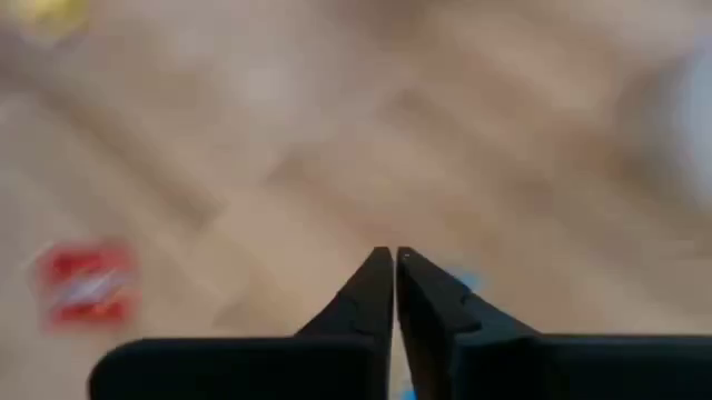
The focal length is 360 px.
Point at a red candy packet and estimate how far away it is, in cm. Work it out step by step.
Location: (85, 272)
Edge pixels: (85, 245), (88, 322)
Span in the image = sqrt((88 - 85)^2 + (322 - 245)^2) = 77 px
True span: about 6.9 cm
Distance = focal length * true span / span in the image = 360 * 6.9 / 77 = 32.3 cm
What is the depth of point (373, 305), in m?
0.07
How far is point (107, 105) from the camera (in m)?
0.30
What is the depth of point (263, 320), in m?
0.29
